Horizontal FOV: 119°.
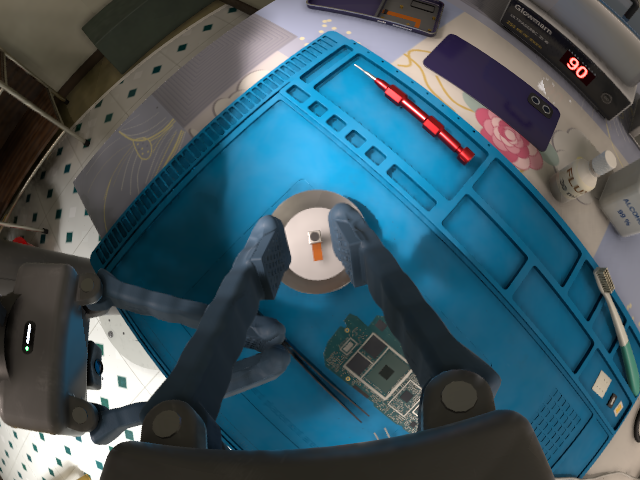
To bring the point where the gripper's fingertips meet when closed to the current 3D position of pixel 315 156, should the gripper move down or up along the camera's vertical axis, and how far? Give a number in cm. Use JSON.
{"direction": "up", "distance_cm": 6.9}

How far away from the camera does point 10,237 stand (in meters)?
1.083

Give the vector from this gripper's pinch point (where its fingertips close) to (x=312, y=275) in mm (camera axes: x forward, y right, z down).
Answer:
(62, 0, 30)

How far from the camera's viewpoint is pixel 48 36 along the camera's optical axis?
34.24 inches

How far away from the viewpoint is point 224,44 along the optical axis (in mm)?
296

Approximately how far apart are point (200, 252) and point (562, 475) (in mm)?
431

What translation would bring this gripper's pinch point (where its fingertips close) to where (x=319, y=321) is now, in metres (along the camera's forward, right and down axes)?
(0.056, 0.006, 0.066)

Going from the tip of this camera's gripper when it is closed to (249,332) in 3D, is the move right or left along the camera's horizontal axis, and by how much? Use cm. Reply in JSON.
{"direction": "left", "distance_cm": 3.4}

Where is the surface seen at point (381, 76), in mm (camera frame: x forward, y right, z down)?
(269, 60, -160)

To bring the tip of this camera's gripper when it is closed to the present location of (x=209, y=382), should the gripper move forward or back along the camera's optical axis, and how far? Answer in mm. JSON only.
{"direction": "back", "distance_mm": 86}

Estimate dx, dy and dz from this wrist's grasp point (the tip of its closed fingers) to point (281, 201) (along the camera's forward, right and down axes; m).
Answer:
(0.076, -0.026, -0.029)

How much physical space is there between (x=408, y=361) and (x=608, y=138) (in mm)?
390

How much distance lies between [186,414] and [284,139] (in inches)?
9.32

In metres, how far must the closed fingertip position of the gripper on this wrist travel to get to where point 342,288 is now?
0.076

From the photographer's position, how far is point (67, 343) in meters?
0.121

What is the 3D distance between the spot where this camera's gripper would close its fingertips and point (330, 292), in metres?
0.075

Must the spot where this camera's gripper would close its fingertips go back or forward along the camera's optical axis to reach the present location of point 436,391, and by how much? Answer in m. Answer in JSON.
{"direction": "back", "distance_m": 0.111}

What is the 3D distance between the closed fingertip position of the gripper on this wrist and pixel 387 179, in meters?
0.102

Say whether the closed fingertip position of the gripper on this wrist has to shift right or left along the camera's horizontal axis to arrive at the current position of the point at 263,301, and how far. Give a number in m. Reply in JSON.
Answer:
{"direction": "left", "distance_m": 0.038}

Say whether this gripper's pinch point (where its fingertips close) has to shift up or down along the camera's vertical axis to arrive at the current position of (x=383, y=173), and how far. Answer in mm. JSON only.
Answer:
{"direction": "up", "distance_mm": 52}
